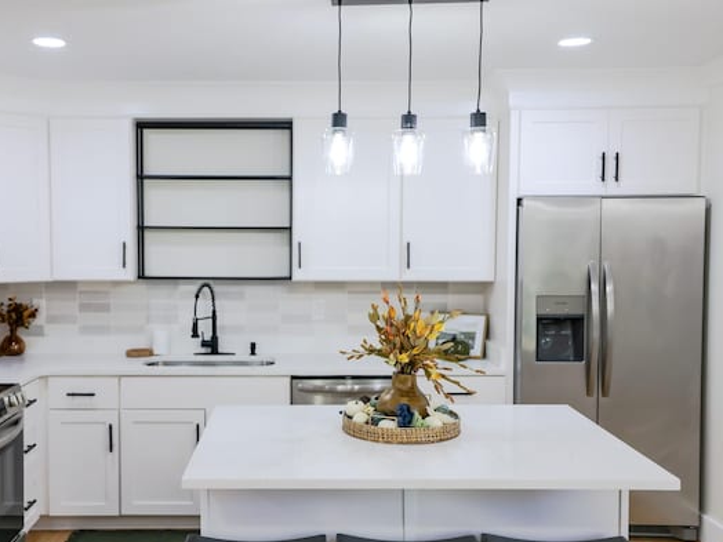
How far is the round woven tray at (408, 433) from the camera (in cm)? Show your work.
Opposite edges: (342, 428), (460, 433)
Physical size ≈ 38.9 cm
Apparent size = √((460 - 342)² + (433 - 428)²) = 118 px
Focal length ≈ 770 px
Depth = focal length × physical size / apparent size = 770 × 38.9 / 118 = 253.8 cm
